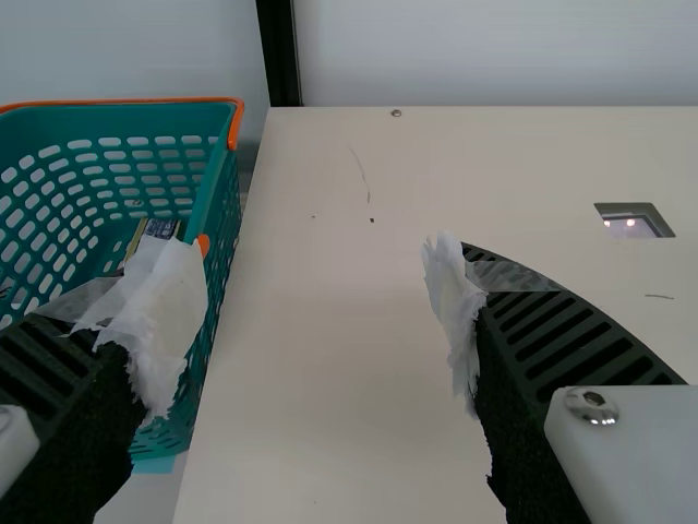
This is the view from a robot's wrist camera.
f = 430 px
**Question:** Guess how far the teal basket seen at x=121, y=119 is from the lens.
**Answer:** 50.5 cm.

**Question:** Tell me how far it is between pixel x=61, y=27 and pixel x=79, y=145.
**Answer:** 16.6 cm.

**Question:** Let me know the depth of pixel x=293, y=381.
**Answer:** 31.8 cm.

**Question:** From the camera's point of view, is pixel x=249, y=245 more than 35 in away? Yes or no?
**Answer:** No.

